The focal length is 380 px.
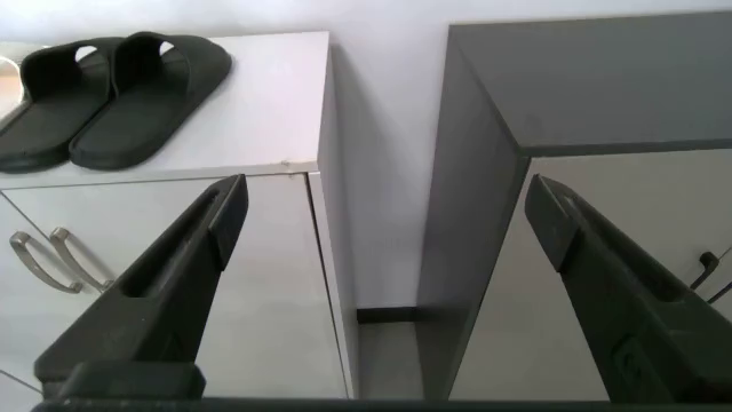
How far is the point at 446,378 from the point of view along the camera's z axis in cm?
71.0

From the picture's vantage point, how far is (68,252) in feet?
1.43

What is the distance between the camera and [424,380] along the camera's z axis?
0.93m

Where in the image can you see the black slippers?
(109, 97)

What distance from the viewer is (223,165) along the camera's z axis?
1.164 feet

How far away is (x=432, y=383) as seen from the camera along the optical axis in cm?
83.7
